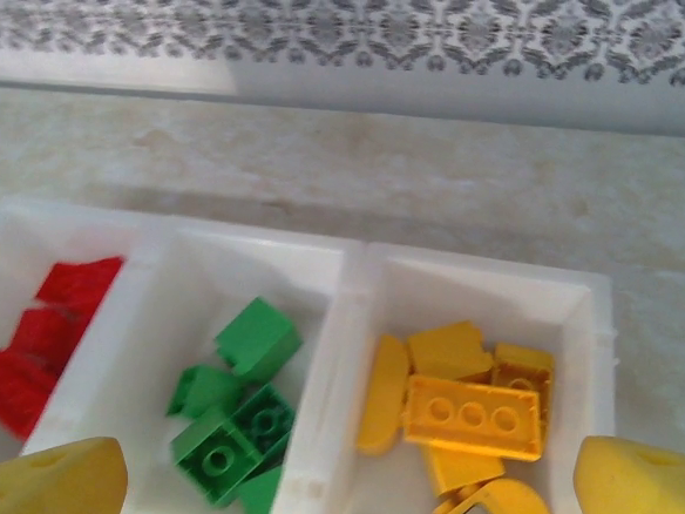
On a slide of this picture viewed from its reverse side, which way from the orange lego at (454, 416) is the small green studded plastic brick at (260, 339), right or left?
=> right
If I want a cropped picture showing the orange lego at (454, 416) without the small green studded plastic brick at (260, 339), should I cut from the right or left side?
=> left
